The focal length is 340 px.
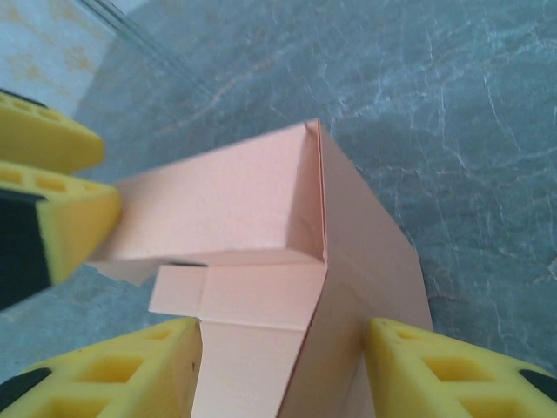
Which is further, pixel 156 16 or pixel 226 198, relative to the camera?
pixel 156 16

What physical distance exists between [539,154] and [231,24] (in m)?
0.345

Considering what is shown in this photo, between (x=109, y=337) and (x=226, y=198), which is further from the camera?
(x=109, y=337)

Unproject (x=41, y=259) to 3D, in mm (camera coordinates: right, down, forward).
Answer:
(-83, 18, 116)

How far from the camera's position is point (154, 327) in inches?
3.24

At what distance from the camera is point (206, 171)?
11.8 centimetres

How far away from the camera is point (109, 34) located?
2.326ft

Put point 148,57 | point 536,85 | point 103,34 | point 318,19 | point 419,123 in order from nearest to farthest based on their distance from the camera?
point 536,85 → point 419,123 → point 318,19 → point 148,57 → point 103,34

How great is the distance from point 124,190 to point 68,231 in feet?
0.120

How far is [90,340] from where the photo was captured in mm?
307

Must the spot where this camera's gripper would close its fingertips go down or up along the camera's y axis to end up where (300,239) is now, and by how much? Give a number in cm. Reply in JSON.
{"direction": "up", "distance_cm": 2.6}

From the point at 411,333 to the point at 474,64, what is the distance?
17.0cm

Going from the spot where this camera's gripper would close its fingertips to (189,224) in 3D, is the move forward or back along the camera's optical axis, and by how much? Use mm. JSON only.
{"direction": "forward", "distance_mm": 20}

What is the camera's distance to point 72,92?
2.176 ft

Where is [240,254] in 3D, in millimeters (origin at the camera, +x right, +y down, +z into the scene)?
(-12, 14, 101)

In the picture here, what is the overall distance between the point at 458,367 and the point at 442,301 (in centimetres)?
8.8

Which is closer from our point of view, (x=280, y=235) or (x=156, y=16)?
(x=280, y=235)

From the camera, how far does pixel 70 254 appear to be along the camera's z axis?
12.3cm

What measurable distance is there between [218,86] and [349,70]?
15.6cm

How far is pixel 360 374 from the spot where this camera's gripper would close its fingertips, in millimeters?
25

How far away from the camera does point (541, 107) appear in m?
0.158

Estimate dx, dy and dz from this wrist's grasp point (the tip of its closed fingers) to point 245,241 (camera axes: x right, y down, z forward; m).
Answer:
(-0.010, -0.025, 0.001)

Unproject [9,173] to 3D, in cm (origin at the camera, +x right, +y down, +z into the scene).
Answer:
(-9.3, -1.1, 11.5)

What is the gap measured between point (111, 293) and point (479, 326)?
301 mm

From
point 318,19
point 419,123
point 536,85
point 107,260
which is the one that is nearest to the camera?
point 107,260

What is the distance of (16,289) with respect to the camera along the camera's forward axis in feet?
0.379

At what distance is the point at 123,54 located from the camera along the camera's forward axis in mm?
604
